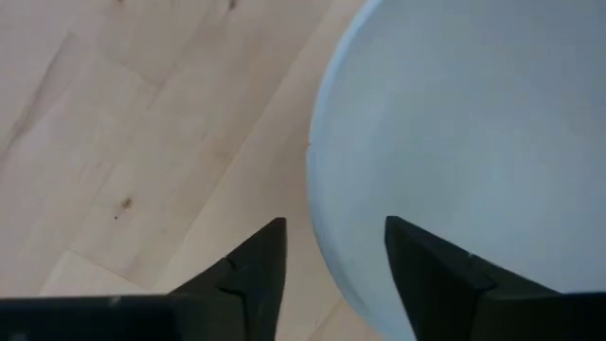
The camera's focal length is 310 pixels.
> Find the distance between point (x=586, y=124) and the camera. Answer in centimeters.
16.2 cm or so.
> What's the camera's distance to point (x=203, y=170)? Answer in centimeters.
15.1 cm from the camera.
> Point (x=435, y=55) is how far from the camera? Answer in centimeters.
About 13.5 cm from the camera.
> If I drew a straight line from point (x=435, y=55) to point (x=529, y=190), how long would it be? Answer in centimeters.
Best guess: 9.8 cm.
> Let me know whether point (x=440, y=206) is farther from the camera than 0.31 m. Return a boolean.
false
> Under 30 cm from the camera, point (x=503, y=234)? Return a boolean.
true
